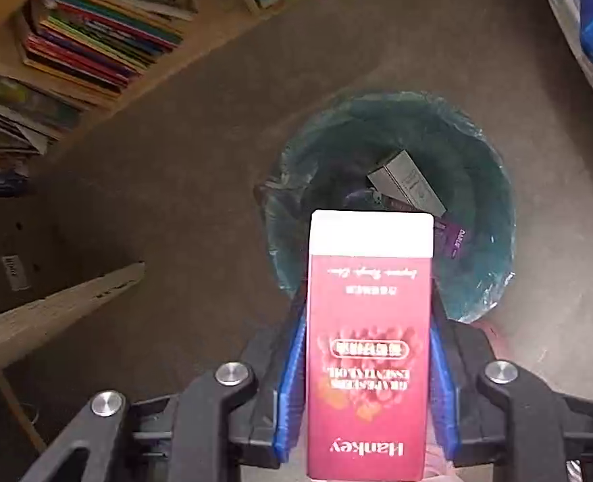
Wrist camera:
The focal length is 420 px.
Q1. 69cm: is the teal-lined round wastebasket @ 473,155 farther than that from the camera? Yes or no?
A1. No.

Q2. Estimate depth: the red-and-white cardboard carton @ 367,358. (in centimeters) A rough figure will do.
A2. 9cm.

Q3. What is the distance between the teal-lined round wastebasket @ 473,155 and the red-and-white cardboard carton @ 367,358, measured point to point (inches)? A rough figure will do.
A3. 14in.

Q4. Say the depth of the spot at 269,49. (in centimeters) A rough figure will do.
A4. 63cm.

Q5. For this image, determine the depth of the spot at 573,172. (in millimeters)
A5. 591mm.

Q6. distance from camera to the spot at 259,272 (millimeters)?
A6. 673mm.

